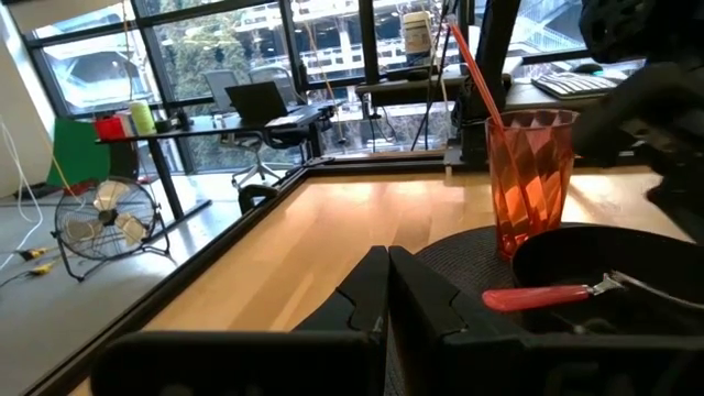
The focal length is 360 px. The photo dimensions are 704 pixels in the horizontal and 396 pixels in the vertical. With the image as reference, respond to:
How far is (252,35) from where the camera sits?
10.829ft

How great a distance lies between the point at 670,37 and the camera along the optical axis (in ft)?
0.902

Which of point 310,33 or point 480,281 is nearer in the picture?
point 480,281

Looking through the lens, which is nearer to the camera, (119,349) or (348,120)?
(119,349)

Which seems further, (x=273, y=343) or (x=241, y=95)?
(x=241, y=95)

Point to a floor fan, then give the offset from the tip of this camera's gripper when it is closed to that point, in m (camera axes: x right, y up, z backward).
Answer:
(105, 215), offset (-1.652, -0.071, -2.203)

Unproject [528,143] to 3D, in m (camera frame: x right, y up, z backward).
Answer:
(0.167, 0.056, -0.341)

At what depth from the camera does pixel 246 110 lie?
2.278 meters

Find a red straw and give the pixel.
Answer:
(474, 66)

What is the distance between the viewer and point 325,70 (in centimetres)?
330.3

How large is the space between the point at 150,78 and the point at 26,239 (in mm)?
1837

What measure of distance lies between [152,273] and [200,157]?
1.703 m

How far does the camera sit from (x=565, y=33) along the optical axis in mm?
2837

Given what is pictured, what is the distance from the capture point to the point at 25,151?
368.8 cm

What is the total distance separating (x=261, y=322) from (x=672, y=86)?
0.375 meters

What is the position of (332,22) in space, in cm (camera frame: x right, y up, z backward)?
(-19.9, 158.8, -314.2)

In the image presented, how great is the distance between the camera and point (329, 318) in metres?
0.063

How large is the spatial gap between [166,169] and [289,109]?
1.138 meters

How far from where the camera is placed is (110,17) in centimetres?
344.1
